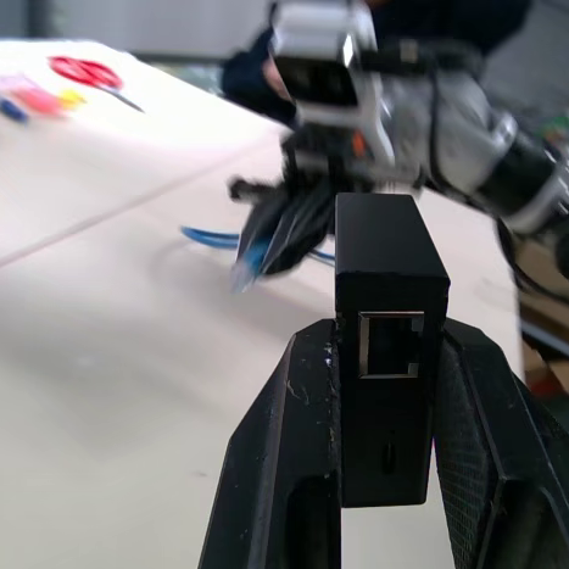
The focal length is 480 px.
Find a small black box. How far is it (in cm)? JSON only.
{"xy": [391, 274], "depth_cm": 8.1}
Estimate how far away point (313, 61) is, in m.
0.229
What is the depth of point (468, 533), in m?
0.067
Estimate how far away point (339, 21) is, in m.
0.227
